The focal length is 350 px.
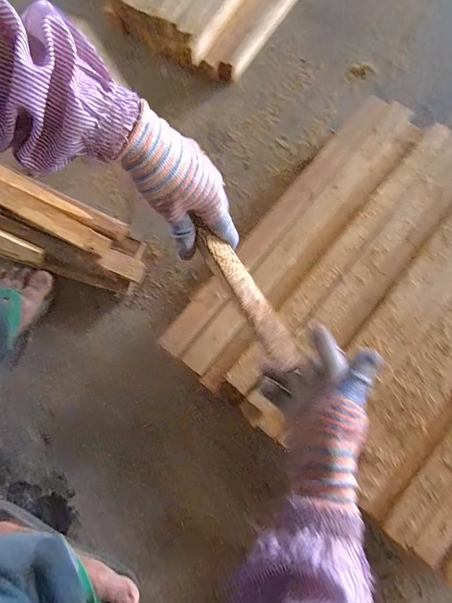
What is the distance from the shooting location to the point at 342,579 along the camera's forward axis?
23.0 centimetres

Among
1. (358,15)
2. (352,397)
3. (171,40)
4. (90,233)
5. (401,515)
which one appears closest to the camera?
(352,397)

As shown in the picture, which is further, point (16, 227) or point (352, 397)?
point (16, 227)

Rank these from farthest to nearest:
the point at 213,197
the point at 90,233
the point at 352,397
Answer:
the point at 90,233, the point at 213,197, the point at 352,397

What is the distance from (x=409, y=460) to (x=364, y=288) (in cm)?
23.6

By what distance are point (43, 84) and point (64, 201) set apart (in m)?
0.349

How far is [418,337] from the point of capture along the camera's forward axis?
0.487 m

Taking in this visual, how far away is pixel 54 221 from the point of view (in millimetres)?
535

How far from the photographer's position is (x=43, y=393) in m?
0.549

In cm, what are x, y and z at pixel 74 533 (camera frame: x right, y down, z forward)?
(-21.8, 33.4, 50.7)

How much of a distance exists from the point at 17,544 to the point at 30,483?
0.092 metres

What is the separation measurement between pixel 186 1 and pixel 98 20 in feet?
0.503

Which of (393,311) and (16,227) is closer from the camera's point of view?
(393,311)

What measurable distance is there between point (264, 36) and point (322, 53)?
0.367 ft

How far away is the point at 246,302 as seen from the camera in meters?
0.333

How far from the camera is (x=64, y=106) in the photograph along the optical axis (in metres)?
0.239

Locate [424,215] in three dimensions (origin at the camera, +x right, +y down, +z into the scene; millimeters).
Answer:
(295, -127, 524)

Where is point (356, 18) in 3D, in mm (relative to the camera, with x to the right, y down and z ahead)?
(250, -543, 676)

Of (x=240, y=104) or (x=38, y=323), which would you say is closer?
(x=38, y=323)

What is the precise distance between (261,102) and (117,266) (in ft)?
1.282

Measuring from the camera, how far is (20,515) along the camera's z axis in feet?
1.651

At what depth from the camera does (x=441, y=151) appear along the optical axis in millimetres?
548

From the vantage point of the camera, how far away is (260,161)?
1.983 feet
